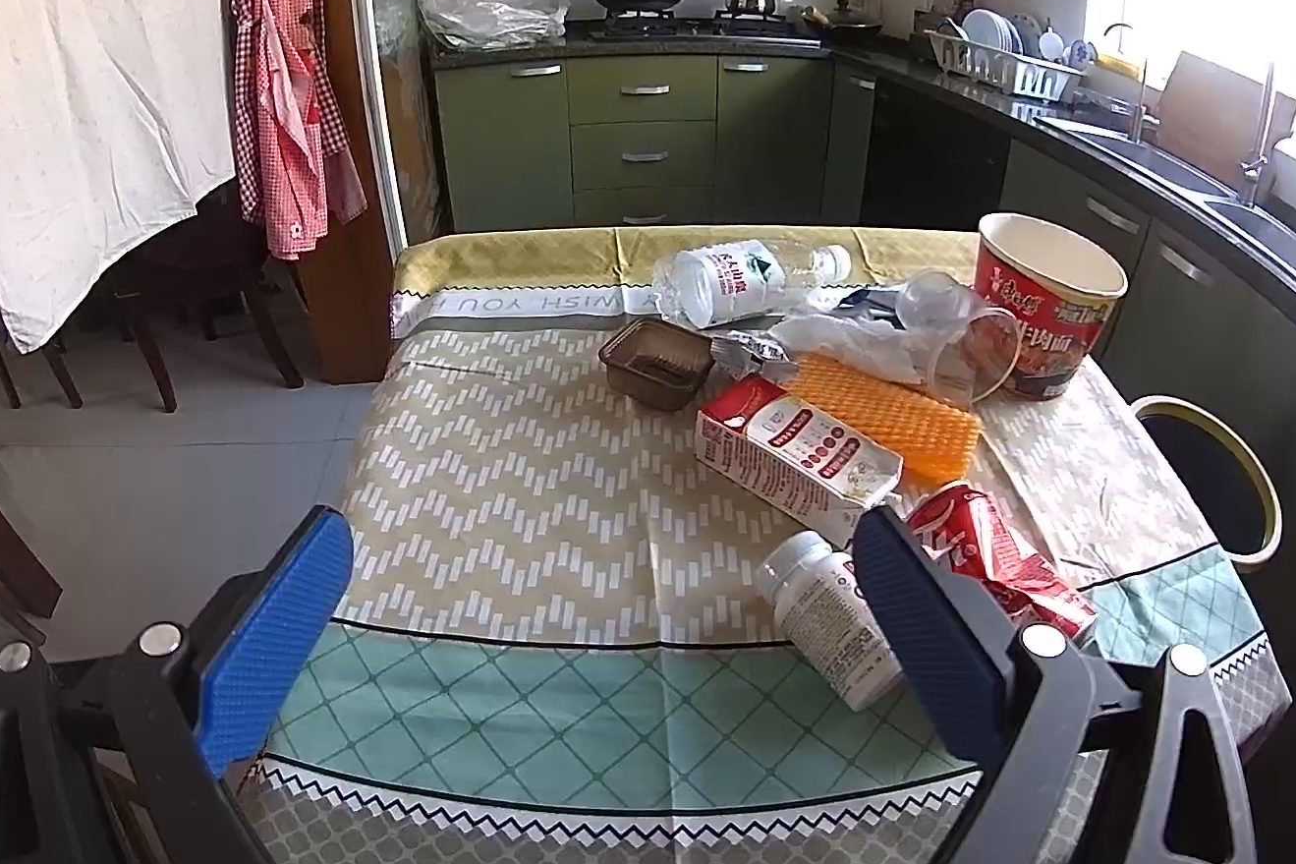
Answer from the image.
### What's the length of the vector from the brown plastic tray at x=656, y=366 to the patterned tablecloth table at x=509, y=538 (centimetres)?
15.3 centimetres

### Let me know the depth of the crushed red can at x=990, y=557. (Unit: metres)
About 0.215 metres.

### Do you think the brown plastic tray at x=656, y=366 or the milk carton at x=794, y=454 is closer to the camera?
That's the milk carton.

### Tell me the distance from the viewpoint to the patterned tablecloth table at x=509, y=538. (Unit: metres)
Approximately 0.316 metres.

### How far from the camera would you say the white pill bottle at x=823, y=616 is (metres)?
The depth is 0.225 metres.

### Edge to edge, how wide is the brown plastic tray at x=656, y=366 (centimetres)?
7.4 centimetres wide.

